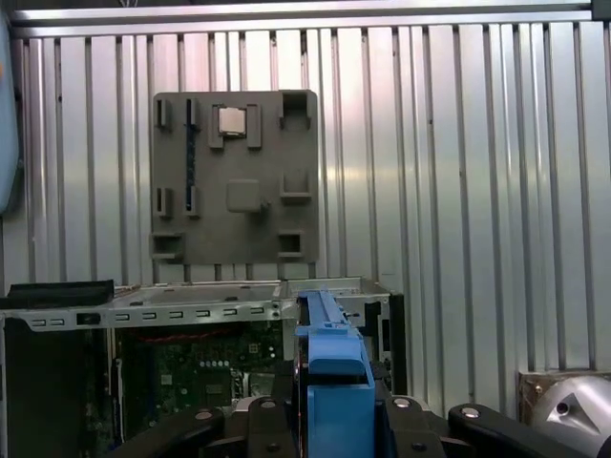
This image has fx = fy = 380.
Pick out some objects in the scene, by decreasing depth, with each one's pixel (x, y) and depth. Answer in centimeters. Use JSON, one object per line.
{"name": "green motherboard", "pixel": [164, 371], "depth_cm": 46.0}
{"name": "silver metal cylinder", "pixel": [576, 411], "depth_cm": 43.4}
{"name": "black plastic part", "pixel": [60, 295], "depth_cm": 32.9}
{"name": "black plastic part", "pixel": [397, 322], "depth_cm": 31.2}
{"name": "light blue plastic object", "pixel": [341, 394], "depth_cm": 12.1}
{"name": "black plastic part", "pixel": [493, 433], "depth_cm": 10.3}
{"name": "black plastic part", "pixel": [182, 434], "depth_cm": 9.8}

